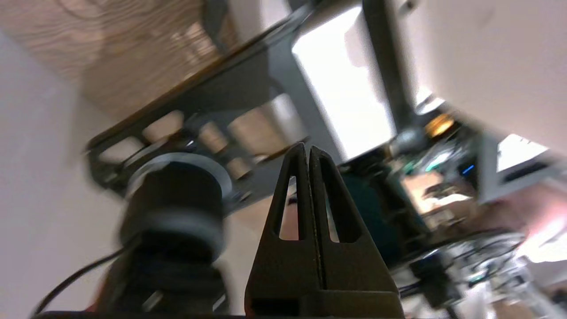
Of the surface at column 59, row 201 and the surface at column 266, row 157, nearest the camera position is the surface at column 266, row 157.
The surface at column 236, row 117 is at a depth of 25.9 cm.
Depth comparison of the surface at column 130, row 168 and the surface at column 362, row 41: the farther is the surface at column 130, row 168.
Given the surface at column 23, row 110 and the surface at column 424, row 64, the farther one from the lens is the surface at column 23, row 110.
